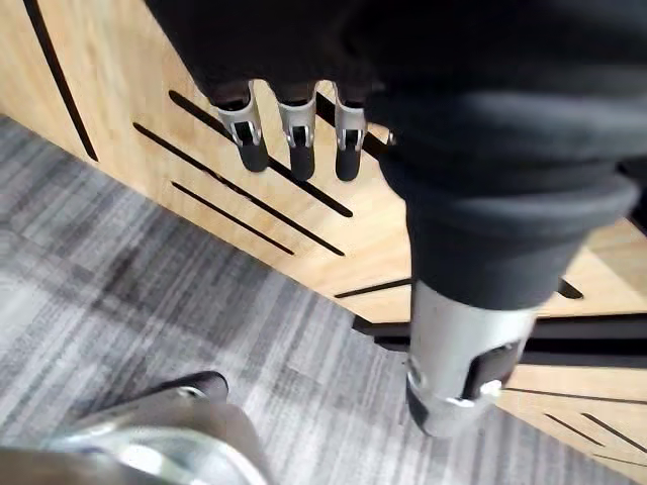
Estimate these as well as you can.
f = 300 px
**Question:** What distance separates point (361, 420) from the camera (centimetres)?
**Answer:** 74.4 cm

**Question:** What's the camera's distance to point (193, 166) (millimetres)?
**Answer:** 434 mm

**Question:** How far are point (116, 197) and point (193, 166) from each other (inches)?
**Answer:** 12.3 in

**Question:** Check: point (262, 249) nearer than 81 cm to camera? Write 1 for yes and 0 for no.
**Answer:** 1

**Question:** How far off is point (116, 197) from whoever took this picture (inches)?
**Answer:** 24.8 in

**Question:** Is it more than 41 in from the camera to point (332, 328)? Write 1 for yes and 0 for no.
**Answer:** 0

